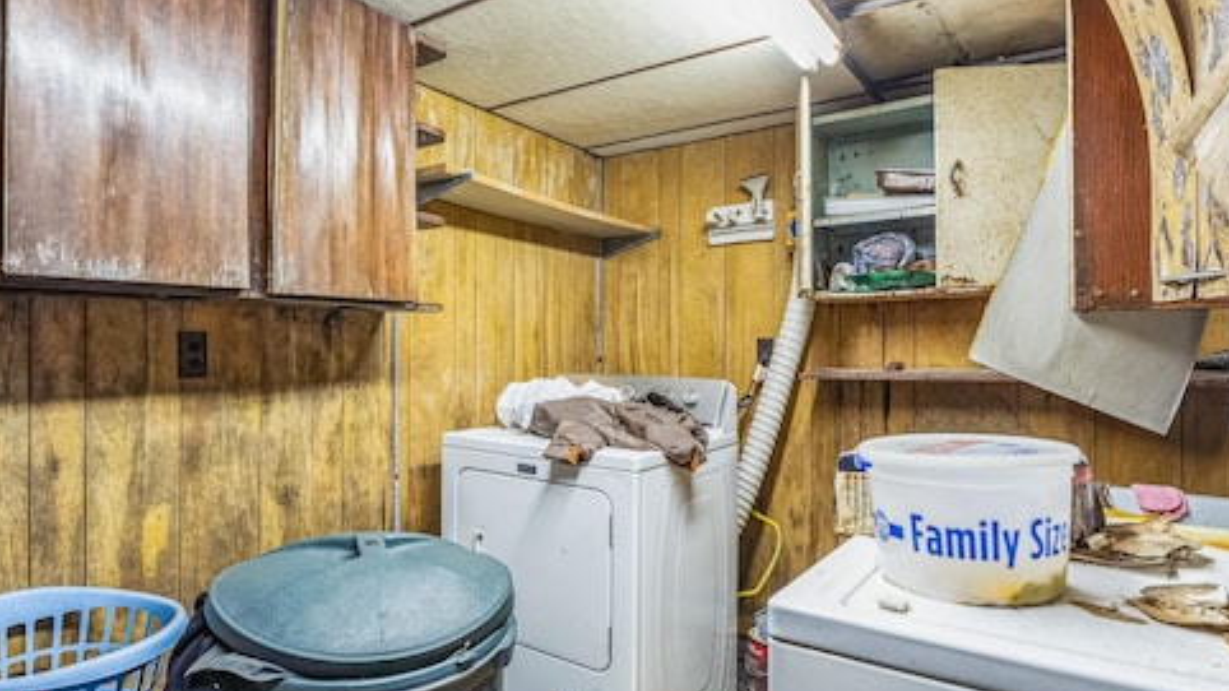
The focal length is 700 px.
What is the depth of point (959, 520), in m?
0.872
